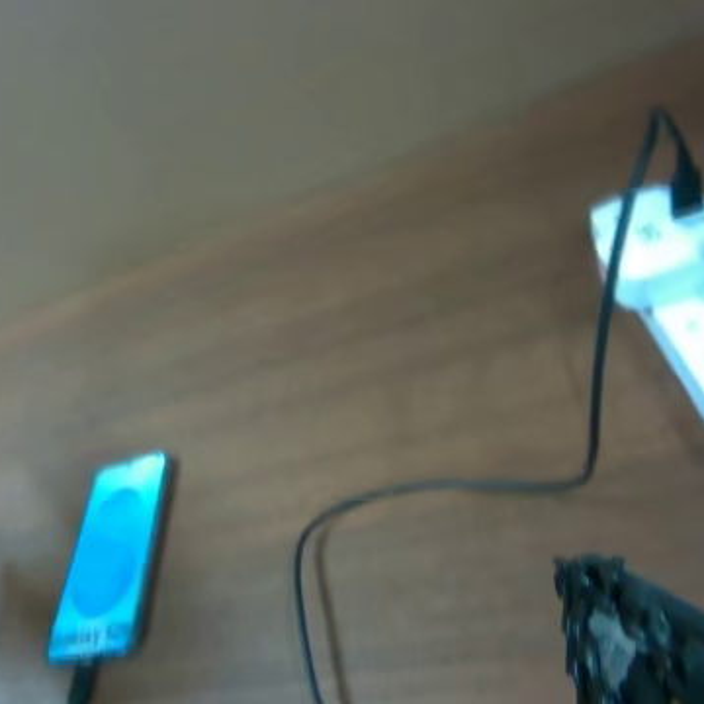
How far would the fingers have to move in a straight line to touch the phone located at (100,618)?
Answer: 34.2 cm
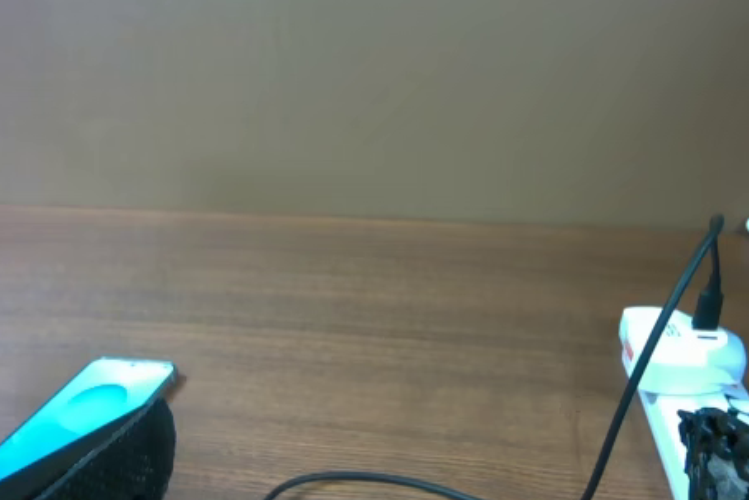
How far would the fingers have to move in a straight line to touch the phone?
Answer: 35.4 cm
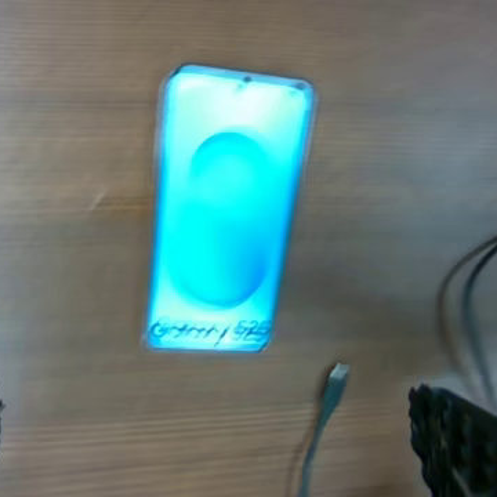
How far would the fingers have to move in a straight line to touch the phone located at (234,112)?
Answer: 15.6 cm
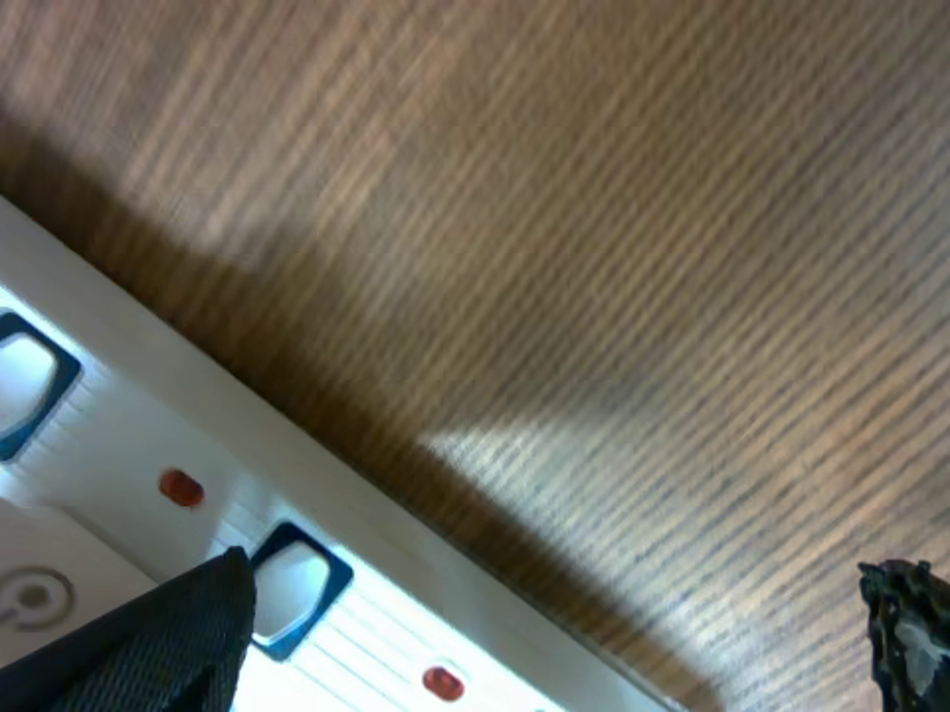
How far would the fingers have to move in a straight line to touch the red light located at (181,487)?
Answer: 6.4 cm
